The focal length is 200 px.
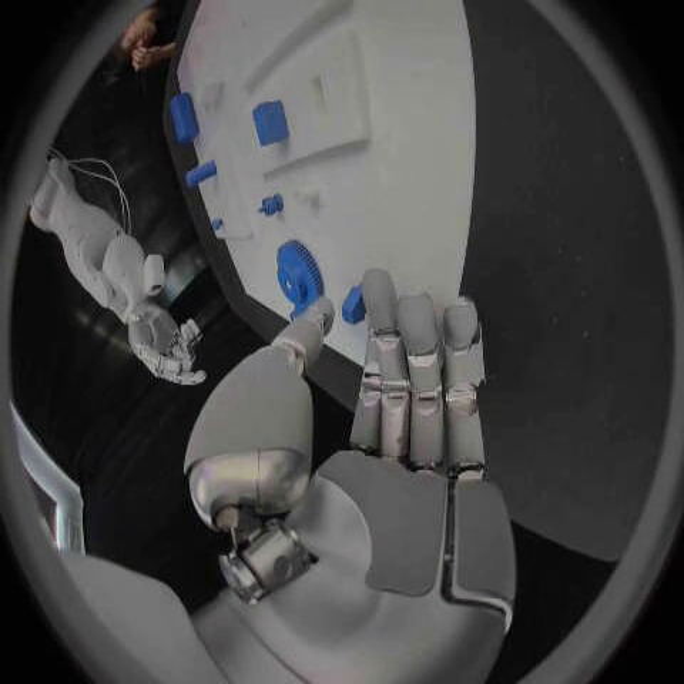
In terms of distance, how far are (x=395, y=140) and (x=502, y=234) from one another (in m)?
0.063

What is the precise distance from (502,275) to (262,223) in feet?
0.707

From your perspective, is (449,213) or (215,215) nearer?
(449,213)

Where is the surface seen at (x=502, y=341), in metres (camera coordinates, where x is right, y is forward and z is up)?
(0.095, 0.094, 0.001)

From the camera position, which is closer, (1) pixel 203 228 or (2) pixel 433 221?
(2) pixel 433 221

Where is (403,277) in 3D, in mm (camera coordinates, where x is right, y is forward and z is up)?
(38, 118, 34)

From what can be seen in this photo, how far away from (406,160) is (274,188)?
0.396 feet

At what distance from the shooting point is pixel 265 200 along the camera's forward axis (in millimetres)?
142

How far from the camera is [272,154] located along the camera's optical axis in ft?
0.383

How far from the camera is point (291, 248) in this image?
16.2 cm

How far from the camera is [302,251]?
0.160m

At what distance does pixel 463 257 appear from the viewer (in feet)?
0.283

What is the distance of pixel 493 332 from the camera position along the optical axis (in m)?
0.096

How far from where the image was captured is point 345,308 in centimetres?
13.2

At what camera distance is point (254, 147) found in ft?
0.408

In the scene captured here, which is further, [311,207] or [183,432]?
[183,432]

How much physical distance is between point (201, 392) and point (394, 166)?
1.055 meters
